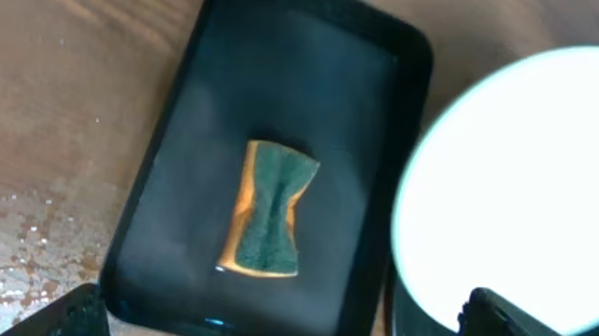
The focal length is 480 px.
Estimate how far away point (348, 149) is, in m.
0.393
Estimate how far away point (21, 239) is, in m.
0.306
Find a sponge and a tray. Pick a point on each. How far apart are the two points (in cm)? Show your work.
Sponge: pixel (260, 252), depth ≈ 32.7 cm
Tray: pixel (303, 74), depth ≈ 38.9 cm
Difference in the image plane ≈ 13.4 cm
Depth difference = 38.9 − 32.7 = 6.2 cm
Total distance = √(difference in the image plane² + depth difference²) = √(13.4² + 6.2²) = 14.8 cm
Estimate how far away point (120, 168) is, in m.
0.333
